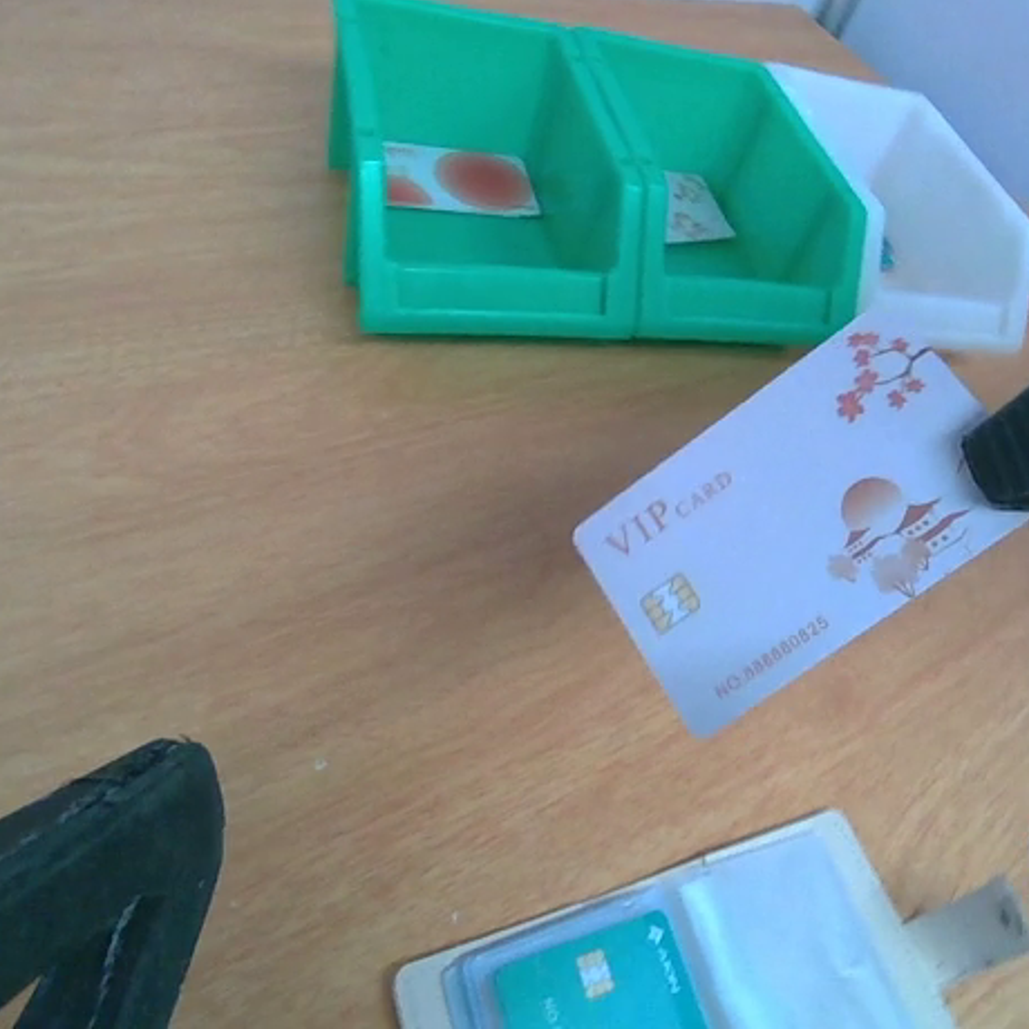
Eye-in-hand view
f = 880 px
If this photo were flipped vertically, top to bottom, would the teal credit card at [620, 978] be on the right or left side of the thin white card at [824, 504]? left
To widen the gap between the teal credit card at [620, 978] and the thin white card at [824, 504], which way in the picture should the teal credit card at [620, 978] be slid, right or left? left
